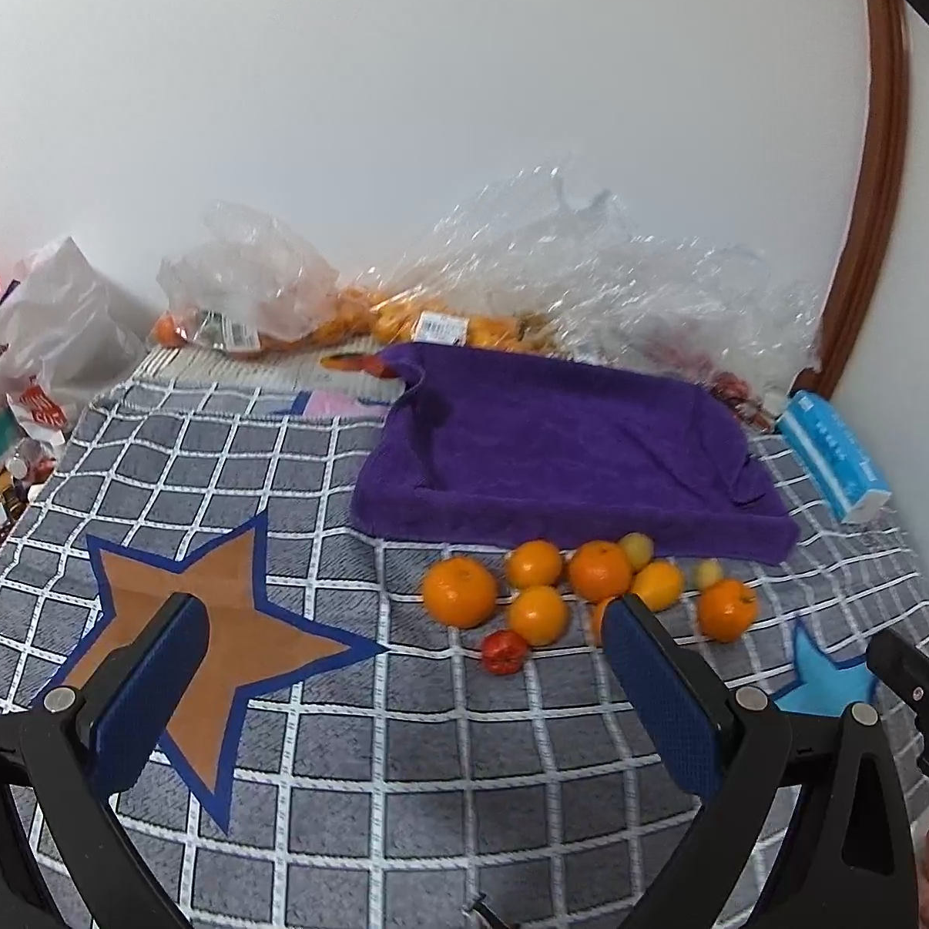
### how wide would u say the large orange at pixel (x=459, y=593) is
4.3 cm

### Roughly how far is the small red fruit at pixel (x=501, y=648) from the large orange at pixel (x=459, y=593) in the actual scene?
3.8 cm

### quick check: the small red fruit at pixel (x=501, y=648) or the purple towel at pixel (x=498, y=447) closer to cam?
The small red fruit

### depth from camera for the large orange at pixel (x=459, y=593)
24.8 cm

